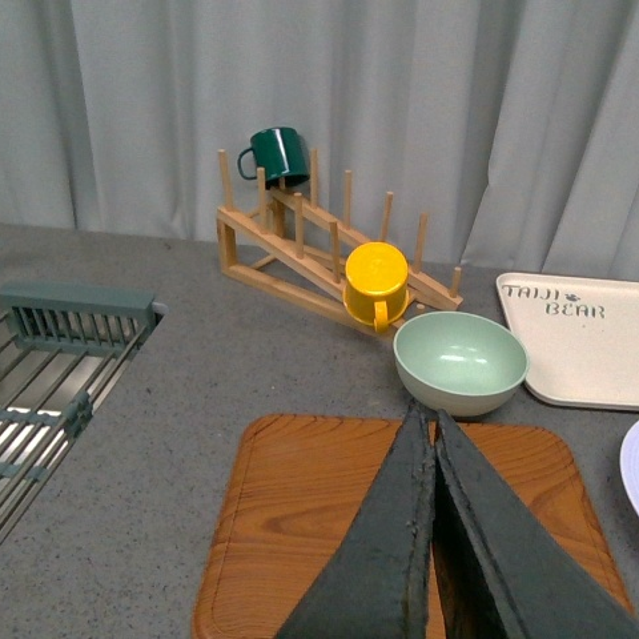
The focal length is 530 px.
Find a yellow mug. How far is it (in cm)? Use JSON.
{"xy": [377, 282], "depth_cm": 56.0}
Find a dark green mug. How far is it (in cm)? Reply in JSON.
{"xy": [276, 155], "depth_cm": 70.5}
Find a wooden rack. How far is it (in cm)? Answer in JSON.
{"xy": [296, 249], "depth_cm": 66.8}
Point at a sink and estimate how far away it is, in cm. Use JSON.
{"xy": [24, 400], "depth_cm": 61.2}
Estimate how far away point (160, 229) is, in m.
0.824
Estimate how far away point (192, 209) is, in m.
0.807
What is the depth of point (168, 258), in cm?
77.7
